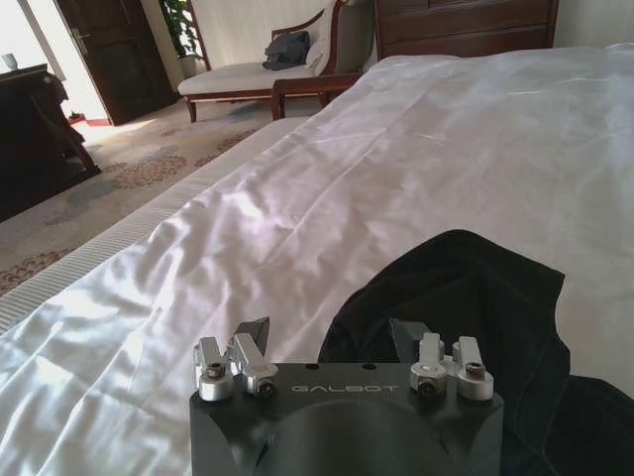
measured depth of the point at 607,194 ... 497mm
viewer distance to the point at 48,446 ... 347mm
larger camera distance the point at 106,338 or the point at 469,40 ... the point at 469,40
